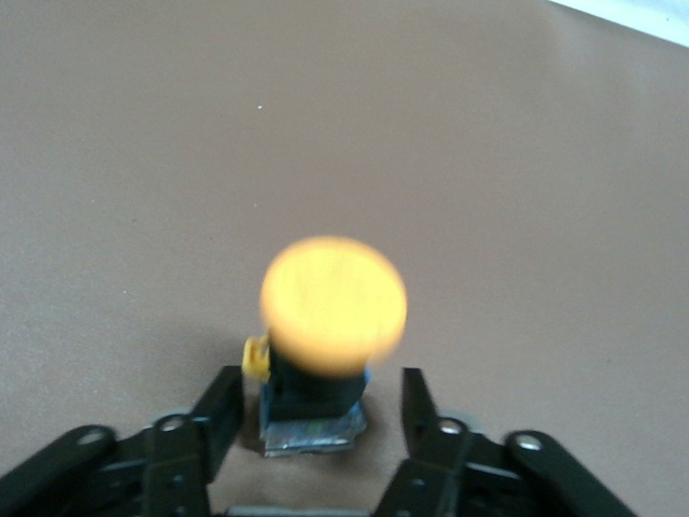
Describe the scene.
A small object with a round yellow top and a dark body rests on a plain grey-brown surface. Two black gripper fingers reach in from the bottom, one on either side of it. A pale strip shows in the top right corner.
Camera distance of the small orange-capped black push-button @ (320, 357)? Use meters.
Roughly 0.109 meters.
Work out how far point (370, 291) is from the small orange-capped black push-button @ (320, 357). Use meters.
Roughly 0.022 meters.
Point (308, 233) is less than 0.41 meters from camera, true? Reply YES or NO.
YES.
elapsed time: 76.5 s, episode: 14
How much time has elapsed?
The elapsed time is 76.5 s.
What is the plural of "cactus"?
Cacti or cactuses
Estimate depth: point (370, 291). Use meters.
Roughly 0.116 meters.
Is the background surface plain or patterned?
It is a plain surface with a few tiny specks.
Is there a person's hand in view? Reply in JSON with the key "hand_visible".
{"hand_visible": false}
